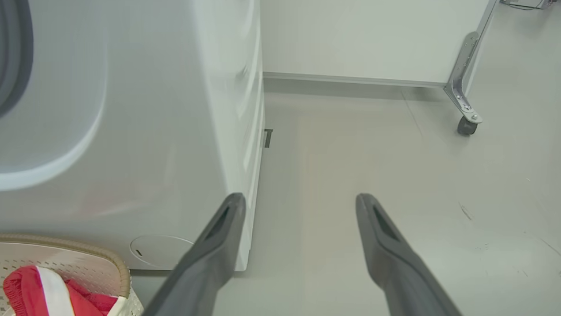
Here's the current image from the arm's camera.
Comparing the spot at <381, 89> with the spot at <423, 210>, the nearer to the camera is the spot at <423, 210>.
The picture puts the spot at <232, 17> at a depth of 304 mm.
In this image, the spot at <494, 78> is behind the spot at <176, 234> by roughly 681 mm.
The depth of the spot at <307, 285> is 449 mm.
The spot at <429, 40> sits 763 mm from the camera.
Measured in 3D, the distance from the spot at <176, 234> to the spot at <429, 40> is 780 mm.
